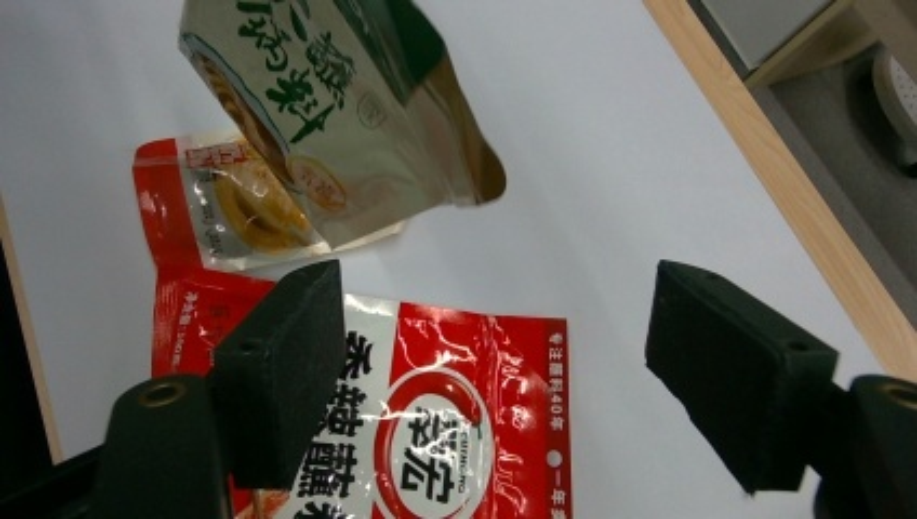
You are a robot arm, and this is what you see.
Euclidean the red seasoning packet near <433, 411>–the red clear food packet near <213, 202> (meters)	0.164
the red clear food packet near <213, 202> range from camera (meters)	0.249
